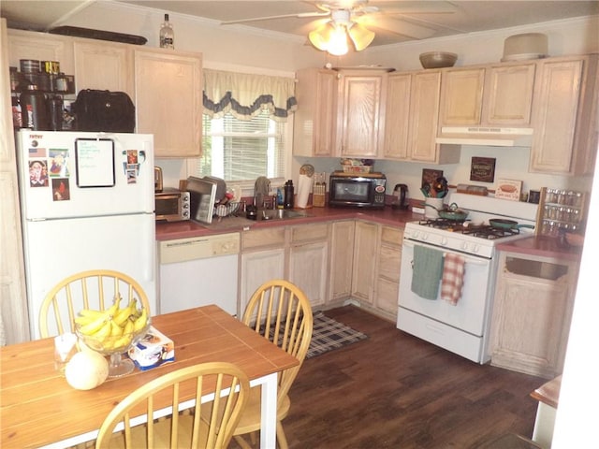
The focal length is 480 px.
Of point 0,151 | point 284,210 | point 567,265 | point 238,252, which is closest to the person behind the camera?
point 0,151

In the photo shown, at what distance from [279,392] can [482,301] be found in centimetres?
192

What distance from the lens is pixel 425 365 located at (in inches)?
134

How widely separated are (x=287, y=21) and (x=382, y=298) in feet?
8.02

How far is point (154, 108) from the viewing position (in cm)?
341

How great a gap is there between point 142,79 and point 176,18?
0.77 metres

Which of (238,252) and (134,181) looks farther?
(238,252)

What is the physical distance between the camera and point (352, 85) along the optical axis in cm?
440

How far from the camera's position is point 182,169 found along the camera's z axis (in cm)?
393

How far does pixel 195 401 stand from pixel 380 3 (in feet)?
9.20

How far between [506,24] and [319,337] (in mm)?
2863

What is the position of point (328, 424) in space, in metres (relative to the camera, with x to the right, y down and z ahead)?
(0.16, 1.12, 2.68)

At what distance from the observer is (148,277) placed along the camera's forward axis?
3.11 m

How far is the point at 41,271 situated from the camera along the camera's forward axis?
2754mm

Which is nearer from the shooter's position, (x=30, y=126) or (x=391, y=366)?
(x=30, y=126)

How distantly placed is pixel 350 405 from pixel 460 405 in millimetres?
680

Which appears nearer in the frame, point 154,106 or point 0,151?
point 0,151

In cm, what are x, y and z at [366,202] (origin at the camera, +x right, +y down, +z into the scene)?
(63, -21, 455)

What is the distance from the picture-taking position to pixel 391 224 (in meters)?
3.98

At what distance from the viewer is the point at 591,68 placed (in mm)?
3195

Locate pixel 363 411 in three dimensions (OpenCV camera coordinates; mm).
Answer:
(377, 1098, 2822)

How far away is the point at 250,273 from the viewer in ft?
12.5

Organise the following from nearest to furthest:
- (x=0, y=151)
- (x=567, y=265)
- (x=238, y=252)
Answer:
(x=0, y=151) < (x=567, y=265) < (x=238, y=252)
